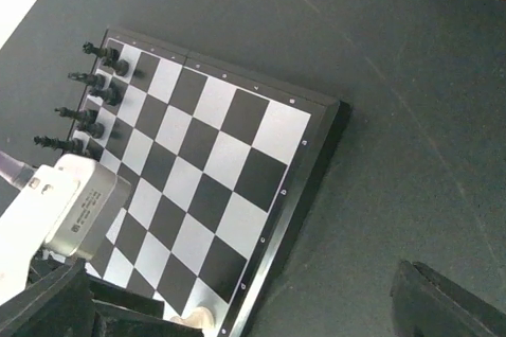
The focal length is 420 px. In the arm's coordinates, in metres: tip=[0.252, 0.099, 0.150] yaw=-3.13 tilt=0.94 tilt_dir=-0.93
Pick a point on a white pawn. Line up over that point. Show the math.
White pawn: at (202, 318)
Spot straight below the gripper: (426, 267)
Offset right in the image ≈ -0.133 m
Offset up in the image ≈ -0.032 m
Image right, in the arm's axes = (cos(yaw), sin(yaw)) = (cos(-3.13), sin(-3.13)) = (-1.000, -0.012)
Image up, in the arm's axes = (-sin(yaw), cos(yaw)) = (0.012, -1.000)
Move = offset right * image right + offset up * image up = -0.133 * (-1.000, -0.012) + (-0.032) * (0.012, -1.000) = (0.133, 0.034) m
Goal = tip + move = (0.252, 0.099) + (0.133, 0.034) = (0.385, 0.133) m
Distance to move = sqrt(0.133^2 + 0.034^2) = 0.137 m
Lined up before the move (within 0.02 m)? 0.137 >= 0.02, so no
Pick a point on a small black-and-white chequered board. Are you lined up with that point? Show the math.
Small black-and-white chequered board: at (211, 143)
Spot straight below the gripper: (426, 267)
Offset right in the image ≈ -0.130 m
Offset up in the image ≈ 0.082 m
Image right, in the arm's axes = (cos(yaw), sin(yaw)) = (cos(-3.13), sin(-3.13)) = (-1.000, -0.012)
Image up, in the arm's axes = (-sin(yaw), cos(yaw)) = (0.012, -1.000)
Move = offset right * image right + offset up * image up = -0.130 * (-1.000, -0.012) + 0.082 * (0.012, -1.000) = (0.131, -0.080) m
Goal = tip + move = (0.252, 0.099) + (0.131, -0.080) = (0.383, 0.019) m
Distance to move = sqrt(0.131^2 + (-0.080)^2) = 0.153 m
Lined up (within 0.02 m)? 0.153 >= 0.02, so no
